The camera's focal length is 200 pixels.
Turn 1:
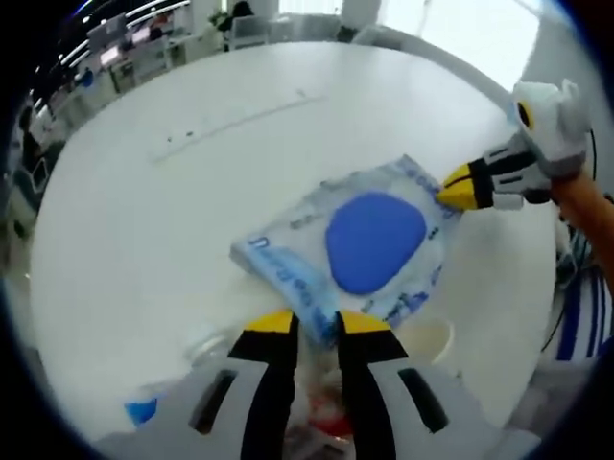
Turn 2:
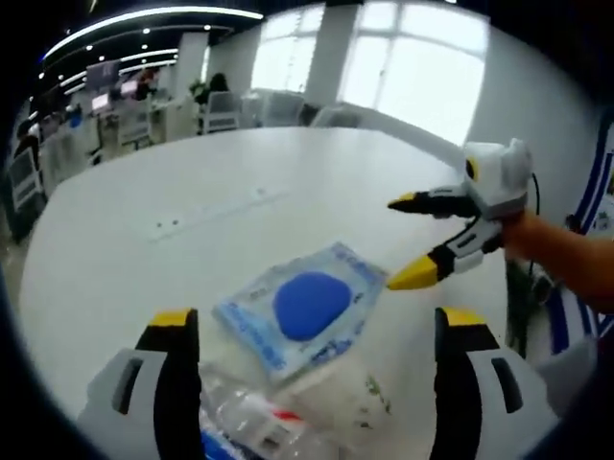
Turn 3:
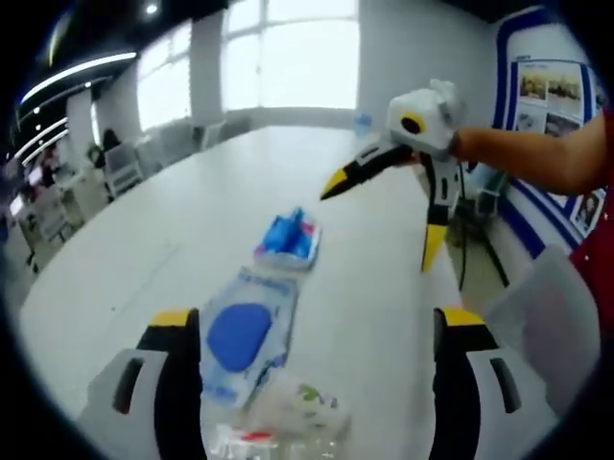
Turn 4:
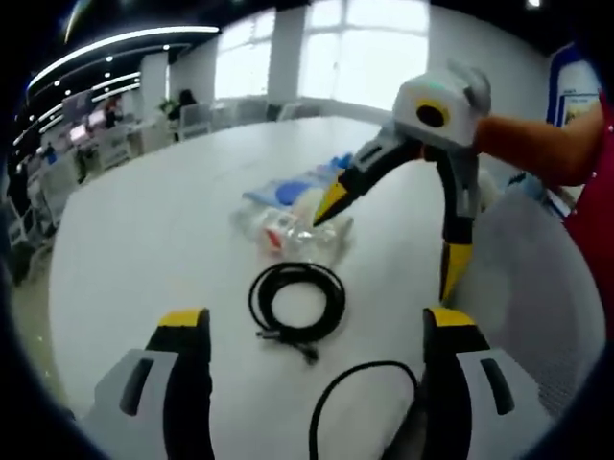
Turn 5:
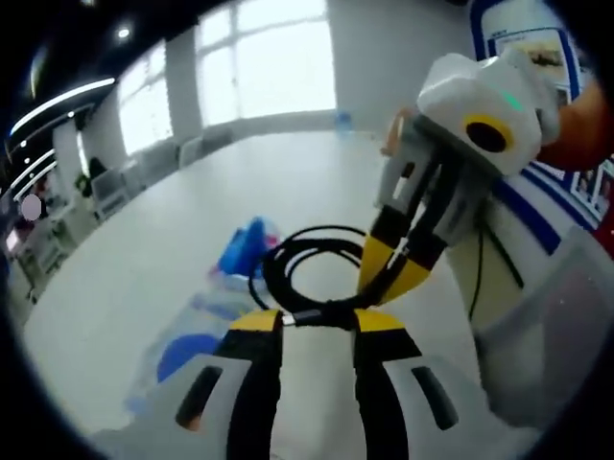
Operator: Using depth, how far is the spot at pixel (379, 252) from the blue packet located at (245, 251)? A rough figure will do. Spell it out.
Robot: twenty-three centimetres
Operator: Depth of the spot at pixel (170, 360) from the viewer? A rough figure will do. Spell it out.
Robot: fifteen centimetres
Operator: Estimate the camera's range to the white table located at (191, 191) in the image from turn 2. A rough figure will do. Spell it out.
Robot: thirty-nine centimetres
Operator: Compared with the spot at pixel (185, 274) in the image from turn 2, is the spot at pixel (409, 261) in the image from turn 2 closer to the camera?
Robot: no
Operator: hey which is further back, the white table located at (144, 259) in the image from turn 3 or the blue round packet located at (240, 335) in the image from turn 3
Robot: the white table
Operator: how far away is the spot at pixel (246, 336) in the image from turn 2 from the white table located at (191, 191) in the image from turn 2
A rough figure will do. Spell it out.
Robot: thirty-five centimetres
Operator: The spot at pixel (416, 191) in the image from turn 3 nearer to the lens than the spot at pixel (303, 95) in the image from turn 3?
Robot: yes
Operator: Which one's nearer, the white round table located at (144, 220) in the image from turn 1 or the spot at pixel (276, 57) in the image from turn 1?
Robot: the white round table located at (144, 220) in the image from turn 1
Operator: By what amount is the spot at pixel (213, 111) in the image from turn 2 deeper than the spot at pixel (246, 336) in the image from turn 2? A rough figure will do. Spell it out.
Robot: one hundred eighty centimetres
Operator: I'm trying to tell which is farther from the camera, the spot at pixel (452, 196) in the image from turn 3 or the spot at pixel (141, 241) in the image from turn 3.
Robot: the spot at pixel (141, 241) in the image from turn 3
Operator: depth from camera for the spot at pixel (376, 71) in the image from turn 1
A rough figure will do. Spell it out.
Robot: forty-six centimetres
